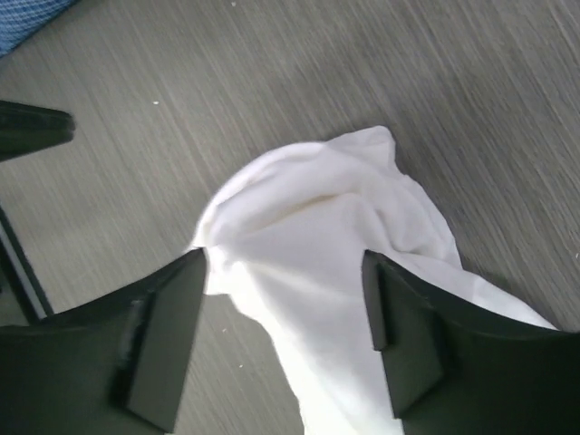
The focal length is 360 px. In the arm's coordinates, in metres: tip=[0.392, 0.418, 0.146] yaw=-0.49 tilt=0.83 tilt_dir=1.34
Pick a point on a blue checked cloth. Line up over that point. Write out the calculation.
Blue checked cloth: pixel (23, 17)
Spot straight below the gripper: (331, 228)
Offset right in the picture ≈ -0.263 m
Offset up in the picture ≈ 0.174 m
Picture right, in the arm's axes = (cos(yaw), sin(yaw)) = (cos(-0.49), sin(-0.49)) = (0.882, -0.471)
Picture up, in the arm's axes = (-sin(yaw), cos(yaw)) = (0.471, 0.882)
Move = offset right × picture right + offset up × picture up = -0.263 × (0.882, -0.471) + 0.174 × (0.471, 0.882) = (-0.150, 0.277) m
Target = tip + move = (0.392, 0.418) + (-0.150, 0.277) = (0.242, 0.695) m
Distance to move = √((-0.150)² + 0.277²) = 0.315 m
Lined up before moving (within 0.02 m)? 0.315 ≥ 0.02, so no
